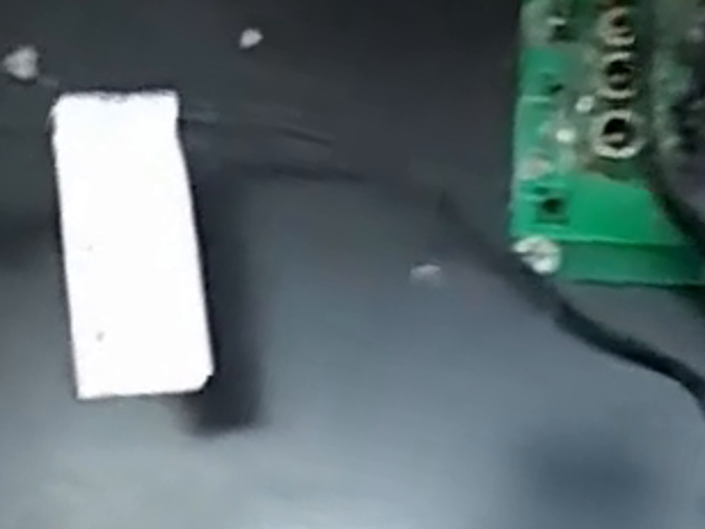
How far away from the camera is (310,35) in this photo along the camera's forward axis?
33.9cm

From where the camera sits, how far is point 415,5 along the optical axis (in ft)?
1.112

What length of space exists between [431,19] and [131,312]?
0.136 meters

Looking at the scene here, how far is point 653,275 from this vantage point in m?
0.257

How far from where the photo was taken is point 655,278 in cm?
25.7

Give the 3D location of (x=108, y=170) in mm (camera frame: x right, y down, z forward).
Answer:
(-37, -14, 233)

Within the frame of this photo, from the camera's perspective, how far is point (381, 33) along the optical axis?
34.0 cm

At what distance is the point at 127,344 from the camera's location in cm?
22.8

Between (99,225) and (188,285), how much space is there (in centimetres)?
1.6

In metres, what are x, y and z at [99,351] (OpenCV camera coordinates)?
(-0.037, 0.013, 0.227)

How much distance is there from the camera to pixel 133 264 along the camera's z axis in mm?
231

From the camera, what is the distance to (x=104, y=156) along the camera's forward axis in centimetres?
23.4

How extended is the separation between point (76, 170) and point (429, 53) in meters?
0.127

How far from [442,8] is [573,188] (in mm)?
86

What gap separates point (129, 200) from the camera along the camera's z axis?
0.233 metres

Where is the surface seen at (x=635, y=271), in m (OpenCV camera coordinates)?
(0.048, 0.001, 0.258)

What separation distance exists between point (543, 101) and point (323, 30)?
8.4 centimetres
